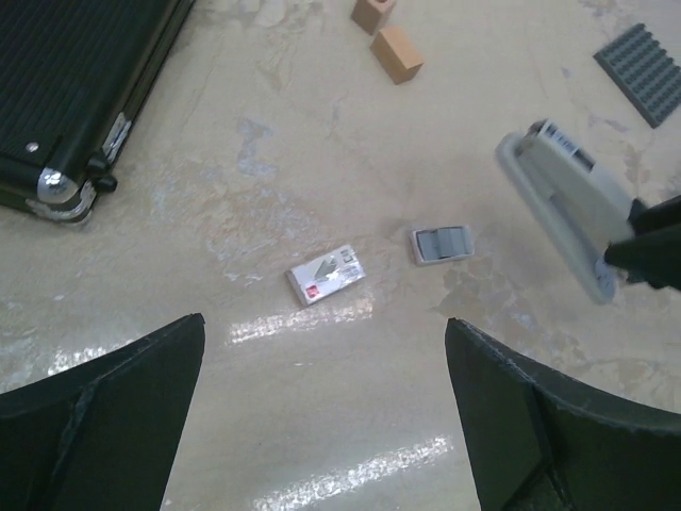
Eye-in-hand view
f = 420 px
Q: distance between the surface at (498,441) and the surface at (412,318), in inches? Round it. The straight-line distance between the surface at (498,441) and the surface at (412,318) is 10 inches.
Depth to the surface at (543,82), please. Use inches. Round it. The camera is separated from the surface at (543,82) by 20 inches.
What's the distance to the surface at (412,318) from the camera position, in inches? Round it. In this image, the depth of the surface at (412,318) is roughly 14 inches.
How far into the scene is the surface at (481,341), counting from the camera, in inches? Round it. From where the picture was taken, the surface at (481,341) is about 5 inches away.
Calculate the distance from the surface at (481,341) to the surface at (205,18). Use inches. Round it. In the real scene, the surface at (481,341) and the surface at (205,18) are separated by 16 inches, point to point.
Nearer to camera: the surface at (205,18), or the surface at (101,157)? Measured from the camera, the closer of the surface at (205,18) and the surface at (101,157) is the surface at (101,157).
